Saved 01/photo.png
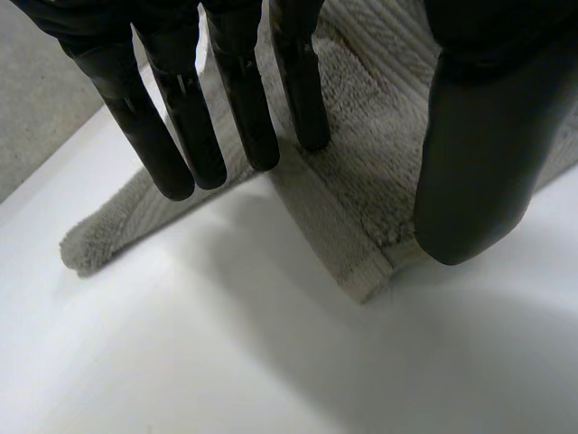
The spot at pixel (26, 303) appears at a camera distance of 10 in.
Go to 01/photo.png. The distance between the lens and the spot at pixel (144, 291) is 7 in.
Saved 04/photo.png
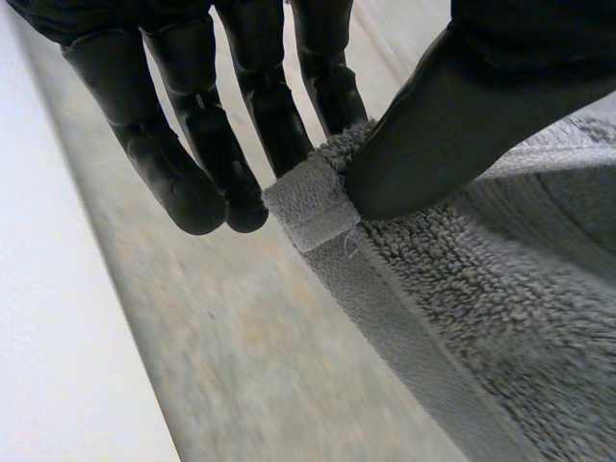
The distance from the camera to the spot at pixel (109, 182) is 25 in.
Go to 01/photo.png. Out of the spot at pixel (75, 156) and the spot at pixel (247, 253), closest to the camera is the spot at pixel (247, 253).
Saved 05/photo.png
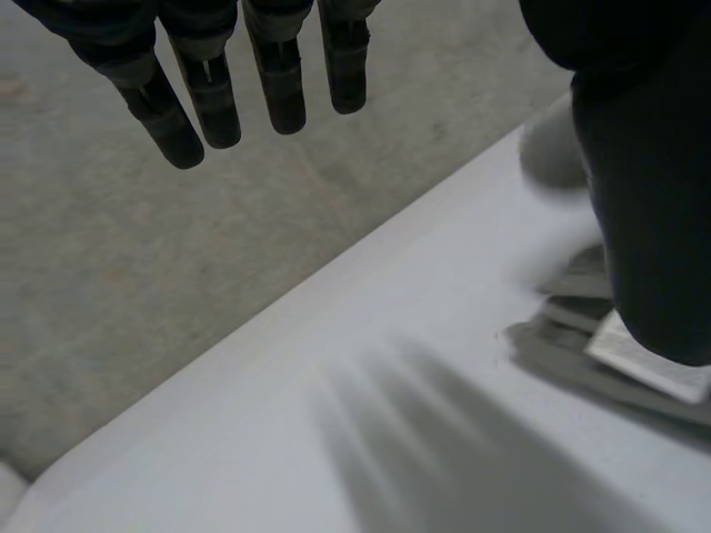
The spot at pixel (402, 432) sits 10 in from the camera.
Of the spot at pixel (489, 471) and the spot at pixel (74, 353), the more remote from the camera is the spot at pixel (74, 353).
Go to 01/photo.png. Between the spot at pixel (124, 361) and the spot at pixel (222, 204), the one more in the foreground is the spot at pixel (124, 361).
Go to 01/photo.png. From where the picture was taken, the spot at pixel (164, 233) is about 8 in away.
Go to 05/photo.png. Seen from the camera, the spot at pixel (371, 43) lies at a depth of 25 in.
